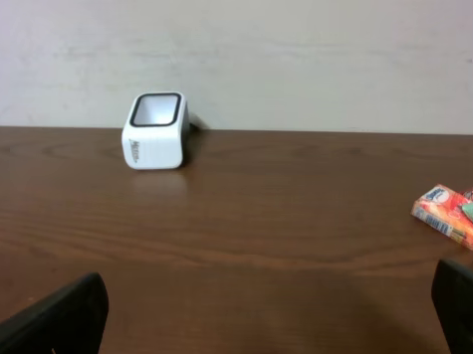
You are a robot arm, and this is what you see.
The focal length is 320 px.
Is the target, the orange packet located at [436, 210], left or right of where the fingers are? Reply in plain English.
Right, that's it.
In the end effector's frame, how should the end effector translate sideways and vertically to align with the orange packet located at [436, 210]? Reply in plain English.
It's 19.2 cm to the right and 11.0 cm down.
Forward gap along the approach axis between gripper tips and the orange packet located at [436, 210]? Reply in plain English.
Roughly 23.9 cm ahead of the tips.
